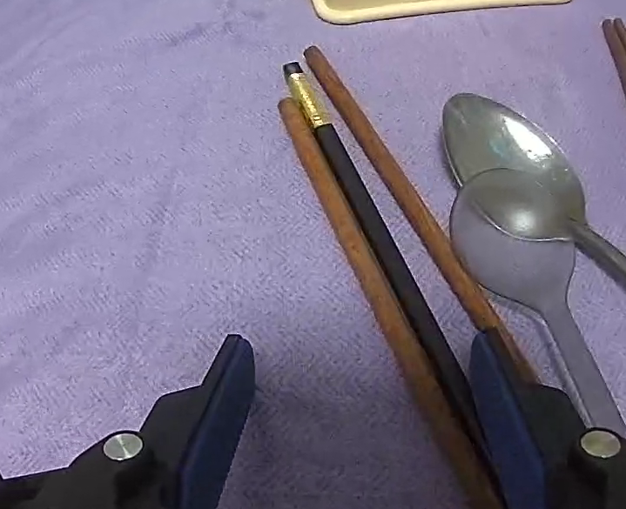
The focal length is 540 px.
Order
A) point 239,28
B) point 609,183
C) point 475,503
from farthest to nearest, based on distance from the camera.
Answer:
1. point 239,28
2. point 609,183
3. point 475,503

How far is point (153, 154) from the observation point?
0.598 ft

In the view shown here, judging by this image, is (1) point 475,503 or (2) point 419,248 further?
(2) point 419,248

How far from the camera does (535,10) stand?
220 mm

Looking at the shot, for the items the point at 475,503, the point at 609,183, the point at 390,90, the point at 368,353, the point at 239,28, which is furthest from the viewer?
the point at 239,28

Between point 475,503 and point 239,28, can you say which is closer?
point 475,503

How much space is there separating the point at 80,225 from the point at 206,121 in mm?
60

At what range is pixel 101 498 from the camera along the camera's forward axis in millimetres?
70

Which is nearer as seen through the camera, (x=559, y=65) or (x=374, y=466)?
(x=374, y=466)

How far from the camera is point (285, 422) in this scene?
125 mm

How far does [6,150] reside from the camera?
0.637 feet

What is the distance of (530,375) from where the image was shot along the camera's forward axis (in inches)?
4.86

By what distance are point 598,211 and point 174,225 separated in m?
0.133

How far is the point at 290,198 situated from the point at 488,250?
6.2cm

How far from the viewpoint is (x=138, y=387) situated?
0.436ft

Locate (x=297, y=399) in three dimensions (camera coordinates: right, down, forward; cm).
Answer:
(-0.4, 3.6, 12.8)

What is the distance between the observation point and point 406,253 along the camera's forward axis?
149mm

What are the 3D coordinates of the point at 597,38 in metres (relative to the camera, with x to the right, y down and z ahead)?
(0.129, -0.097, 0.205)

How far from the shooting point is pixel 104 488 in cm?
7.2

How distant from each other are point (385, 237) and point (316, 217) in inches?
0.87

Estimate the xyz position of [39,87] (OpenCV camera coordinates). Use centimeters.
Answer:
(-12.9, -7.4, 21.8)

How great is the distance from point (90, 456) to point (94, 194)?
0.116 meters
